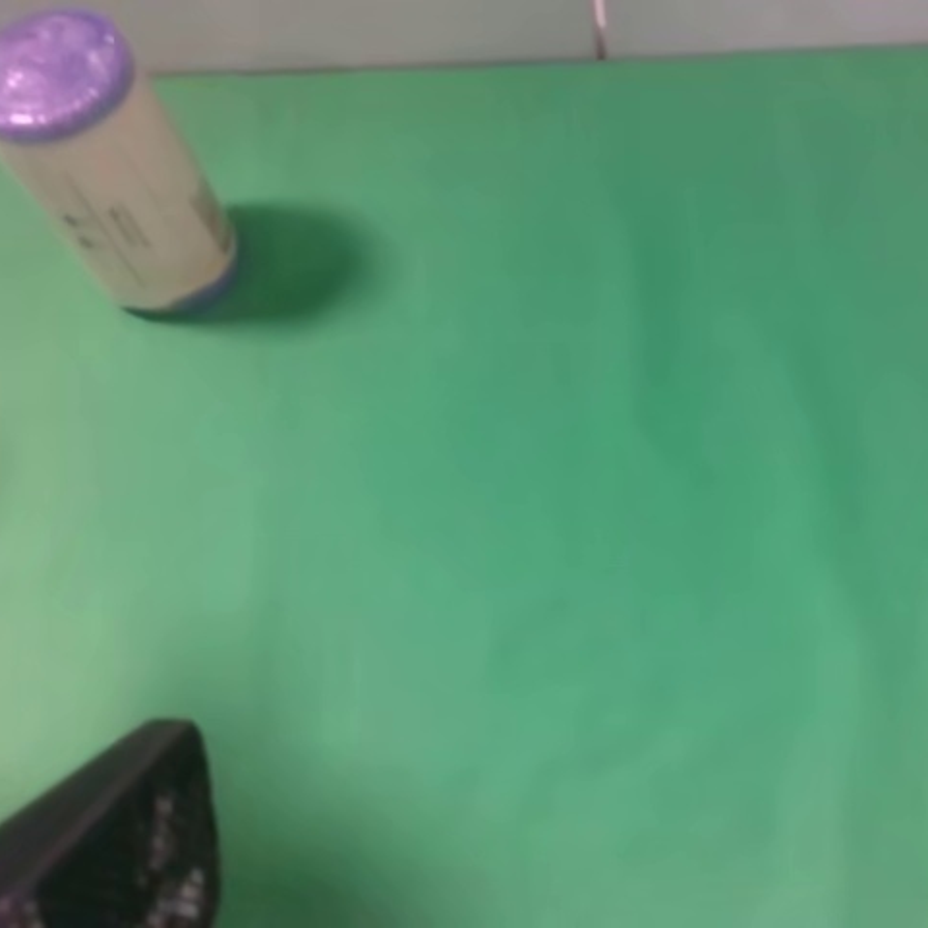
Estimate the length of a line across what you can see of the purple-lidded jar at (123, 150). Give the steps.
Real span ≈ 5.8 cm
Endpoints: (38, 202), (172, 122)
Span in pixels = √((172 − 38)² + (202 − 122)²) = 156 px
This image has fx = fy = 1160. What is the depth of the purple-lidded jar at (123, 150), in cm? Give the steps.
Distance = focal length × real span ÷ span in pixels = 1160 × 5.8 ÷ 156 = 43.1 cm
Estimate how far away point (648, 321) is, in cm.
48.1
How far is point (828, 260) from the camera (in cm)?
48.8
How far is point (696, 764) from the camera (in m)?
0.388
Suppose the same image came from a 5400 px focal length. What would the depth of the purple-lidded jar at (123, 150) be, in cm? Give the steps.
Distance = focal length × real span ÷ span in pixels = 5400 × 5.8 ÷ 156 = 200.8 cm
